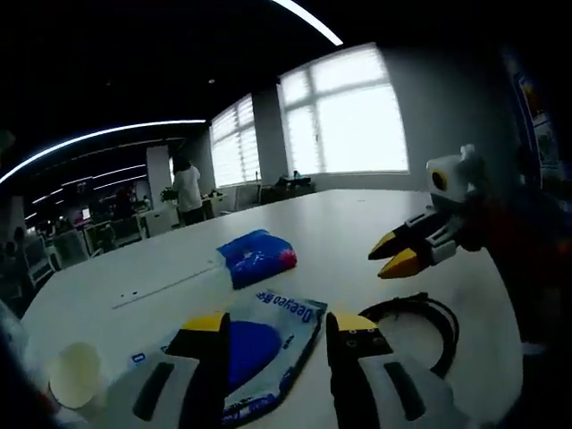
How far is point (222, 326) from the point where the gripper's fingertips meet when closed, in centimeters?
4.7

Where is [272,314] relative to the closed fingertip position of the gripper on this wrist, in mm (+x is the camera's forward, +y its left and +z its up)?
(90, 12, -57)

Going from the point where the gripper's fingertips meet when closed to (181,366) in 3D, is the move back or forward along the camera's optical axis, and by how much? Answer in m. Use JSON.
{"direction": "back", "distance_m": 0.076}

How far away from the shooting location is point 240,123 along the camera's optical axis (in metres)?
3.230

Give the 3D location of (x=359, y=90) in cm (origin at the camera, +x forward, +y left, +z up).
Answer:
(174.1, -92.7, 165.4)

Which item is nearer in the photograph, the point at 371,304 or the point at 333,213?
the point at 371,304

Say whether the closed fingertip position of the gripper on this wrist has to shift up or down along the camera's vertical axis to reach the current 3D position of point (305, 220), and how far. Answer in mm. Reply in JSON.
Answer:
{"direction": "up", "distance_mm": 73}

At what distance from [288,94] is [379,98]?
141.4cm

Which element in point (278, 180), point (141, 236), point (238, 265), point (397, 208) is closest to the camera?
point (238, 265)

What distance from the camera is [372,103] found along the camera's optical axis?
67.26 inches

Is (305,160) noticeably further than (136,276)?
Yes

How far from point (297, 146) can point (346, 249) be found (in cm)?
251.1

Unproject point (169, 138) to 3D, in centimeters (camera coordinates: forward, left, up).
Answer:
(390.1, 298.4, 229.7)

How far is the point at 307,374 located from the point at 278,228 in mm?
542

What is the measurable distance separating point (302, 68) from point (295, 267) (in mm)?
3000

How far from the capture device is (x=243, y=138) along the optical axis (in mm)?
3275

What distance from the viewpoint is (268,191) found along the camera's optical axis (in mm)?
2640

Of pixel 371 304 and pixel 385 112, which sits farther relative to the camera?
pixel 385 112

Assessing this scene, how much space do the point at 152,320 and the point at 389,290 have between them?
1.203ft

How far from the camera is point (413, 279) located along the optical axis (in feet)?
0.821

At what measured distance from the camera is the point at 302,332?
180 mm

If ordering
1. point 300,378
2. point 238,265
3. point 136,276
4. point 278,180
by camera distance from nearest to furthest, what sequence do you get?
1. point 300,378
2. point 238,265
3. point 136,276
4. point 278,180

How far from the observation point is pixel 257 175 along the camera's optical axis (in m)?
3.256

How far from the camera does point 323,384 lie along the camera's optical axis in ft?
0.402

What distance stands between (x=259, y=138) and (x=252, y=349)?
3.235 m

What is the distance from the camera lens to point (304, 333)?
177mm

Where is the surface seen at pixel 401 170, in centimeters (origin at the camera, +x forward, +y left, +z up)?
(175.5, -131.6, 62.4)
